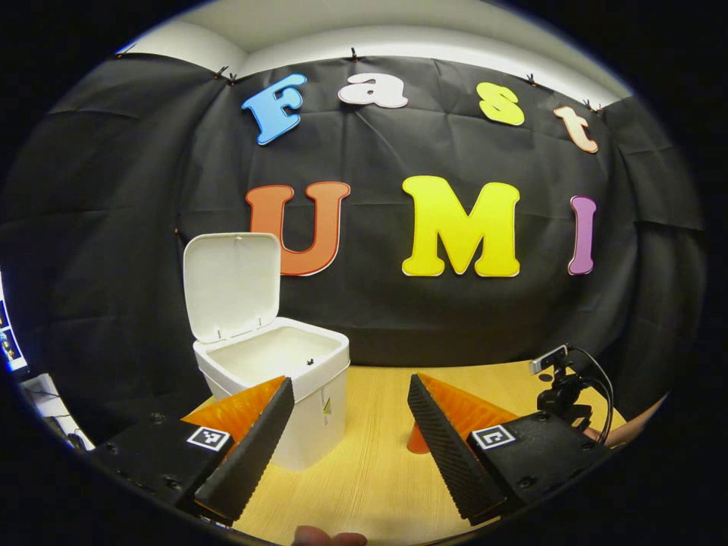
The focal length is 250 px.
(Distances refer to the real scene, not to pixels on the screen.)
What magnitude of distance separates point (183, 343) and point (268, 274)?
0.553 m

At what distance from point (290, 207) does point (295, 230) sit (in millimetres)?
79

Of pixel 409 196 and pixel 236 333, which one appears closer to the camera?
pixel 236 333

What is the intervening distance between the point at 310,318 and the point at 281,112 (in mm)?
794

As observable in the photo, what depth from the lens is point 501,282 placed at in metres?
0.597

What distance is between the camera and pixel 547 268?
56.9 cm

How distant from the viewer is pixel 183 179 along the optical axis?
0.600 m

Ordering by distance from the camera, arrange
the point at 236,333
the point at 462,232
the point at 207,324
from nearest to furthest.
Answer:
the point at 207,324 → the point at 236,333 → the point at 462,232

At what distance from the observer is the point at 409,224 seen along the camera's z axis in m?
0.619

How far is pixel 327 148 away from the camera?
637mm

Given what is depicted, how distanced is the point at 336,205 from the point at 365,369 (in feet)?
1.840

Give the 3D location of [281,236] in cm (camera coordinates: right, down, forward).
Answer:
(-23.4, -12.0, 65.7)

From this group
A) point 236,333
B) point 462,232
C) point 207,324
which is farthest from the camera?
point 462,232

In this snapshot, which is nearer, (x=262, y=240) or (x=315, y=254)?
(x=262, y=240)

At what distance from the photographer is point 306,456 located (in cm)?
29.0

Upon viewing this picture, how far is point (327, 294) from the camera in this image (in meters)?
0.666

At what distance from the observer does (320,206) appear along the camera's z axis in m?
0.645

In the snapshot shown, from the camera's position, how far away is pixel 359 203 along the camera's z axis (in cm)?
63.6

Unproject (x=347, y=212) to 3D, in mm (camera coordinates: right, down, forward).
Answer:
(-44, -187, 642)

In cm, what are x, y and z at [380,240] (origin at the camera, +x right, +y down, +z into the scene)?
(4.3, -9.7, 63.6)

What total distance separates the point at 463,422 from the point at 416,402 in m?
0.042

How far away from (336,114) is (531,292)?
861 mm
